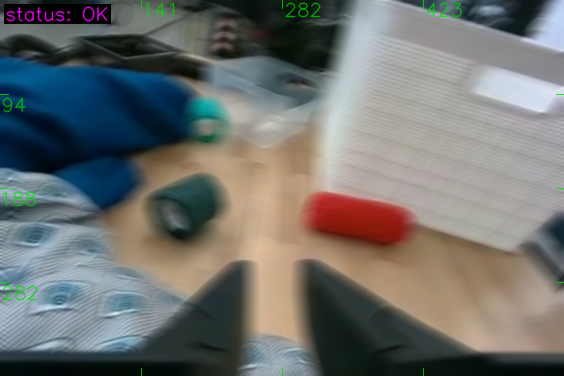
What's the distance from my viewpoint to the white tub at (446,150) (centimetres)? 37.4 centimeters
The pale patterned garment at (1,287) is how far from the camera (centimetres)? 15.8 centimeters
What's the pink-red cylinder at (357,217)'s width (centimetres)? 4.2 centimeters
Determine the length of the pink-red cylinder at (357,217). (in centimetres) 10.8 centimeters
